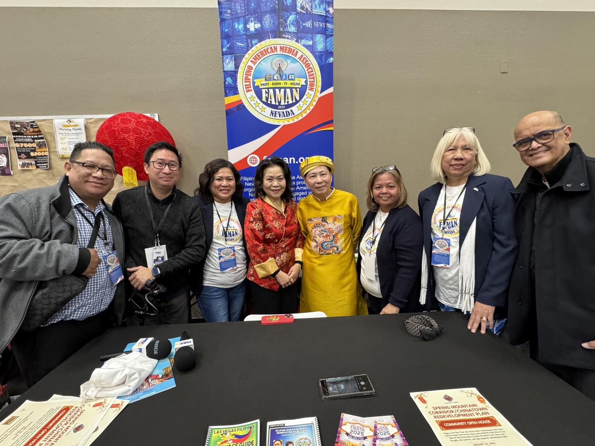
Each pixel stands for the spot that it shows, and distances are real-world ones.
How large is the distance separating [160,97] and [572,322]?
344cm

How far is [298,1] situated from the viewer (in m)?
2.15

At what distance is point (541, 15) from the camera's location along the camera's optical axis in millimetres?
2693

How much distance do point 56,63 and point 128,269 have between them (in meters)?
2.41

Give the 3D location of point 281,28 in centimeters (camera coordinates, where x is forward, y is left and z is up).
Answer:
(219, 13, 163)

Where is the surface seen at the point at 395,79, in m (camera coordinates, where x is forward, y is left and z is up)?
(2.71, -1.01, 1.49)

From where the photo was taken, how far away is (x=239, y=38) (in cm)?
220

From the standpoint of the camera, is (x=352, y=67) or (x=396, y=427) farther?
(x=352, y=67)

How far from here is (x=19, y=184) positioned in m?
2.67

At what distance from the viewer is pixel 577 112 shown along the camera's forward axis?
2.89 m

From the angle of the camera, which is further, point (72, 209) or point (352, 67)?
point (352, 67)

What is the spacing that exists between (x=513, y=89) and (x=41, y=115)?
16.0ft

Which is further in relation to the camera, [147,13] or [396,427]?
[147,13]

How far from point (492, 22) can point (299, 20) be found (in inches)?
81.0

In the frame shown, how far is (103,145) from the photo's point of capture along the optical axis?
1.44 metres

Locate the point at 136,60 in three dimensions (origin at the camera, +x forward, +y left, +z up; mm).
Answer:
(2564, 1575, 1595)

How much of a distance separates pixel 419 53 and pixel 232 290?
2932mm

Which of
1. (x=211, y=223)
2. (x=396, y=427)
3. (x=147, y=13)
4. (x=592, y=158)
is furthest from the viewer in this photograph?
(x=147, y=13)

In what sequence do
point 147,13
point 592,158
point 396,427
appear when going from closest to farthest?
point 396,427, point 592,158, point 147,13

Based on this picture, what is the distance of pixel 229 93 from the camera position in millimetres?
2275

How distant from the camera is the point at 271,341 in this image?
1.14 metres

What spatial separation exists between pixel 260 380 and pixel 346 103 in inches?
105

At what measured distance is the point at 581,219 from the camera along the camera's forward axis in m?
1.12
